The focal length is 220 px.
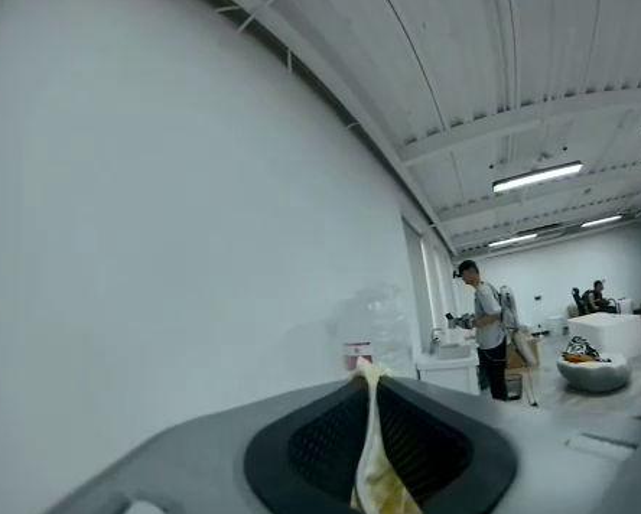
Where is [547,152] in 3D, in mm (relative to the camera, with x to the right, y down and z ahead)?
(2136, -1104, 1311)

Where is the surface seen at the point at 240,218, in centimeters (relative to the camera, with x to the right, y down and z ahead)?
(-26.6, -12.6, 72.3)

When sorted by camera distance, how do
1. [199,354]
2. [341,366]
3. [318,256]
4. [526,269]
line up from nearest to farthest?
[199,354] → [341,366] → [318,256] → [526,269]

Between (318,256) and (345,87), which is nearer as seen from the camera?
(318,256)

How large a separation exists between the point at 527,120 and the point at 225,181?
233.6 cm

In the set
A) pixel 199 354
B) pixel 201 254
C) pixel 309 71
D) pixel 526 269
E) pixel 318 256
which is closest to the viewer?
pixel 199 354

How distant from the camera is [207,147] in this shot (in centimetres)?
67.1

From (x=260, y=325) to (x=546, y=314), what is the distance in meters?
5.54

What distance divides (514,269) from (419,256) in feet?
9.15

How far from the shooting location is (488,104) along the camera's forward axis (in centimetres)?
135.7

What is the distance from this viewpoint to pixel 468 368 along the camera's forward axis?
50.84 inches

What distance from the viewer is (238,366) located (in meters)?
0.58

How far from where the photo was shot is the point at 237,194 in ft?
2.41

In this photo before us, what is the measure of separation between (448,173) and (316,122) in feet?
6.47

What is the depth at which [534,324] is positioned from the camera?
3151 millimetres

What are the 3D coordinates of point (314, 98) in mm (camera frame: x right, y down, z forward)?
(-82, -1057, 1316)

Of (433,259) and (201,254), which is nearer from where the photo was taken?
(201,254)

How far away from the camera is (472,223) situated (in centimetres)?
349.9

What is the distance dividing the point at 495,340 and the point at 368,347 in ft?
5.51

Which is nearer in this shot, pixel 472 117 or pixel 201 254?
pixel 201 254

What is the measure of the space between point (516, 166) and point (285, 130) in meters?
2.91

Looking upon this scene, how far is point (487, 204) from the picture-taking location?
283.8cm

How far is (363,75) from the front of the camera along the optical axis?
1328 millimetres
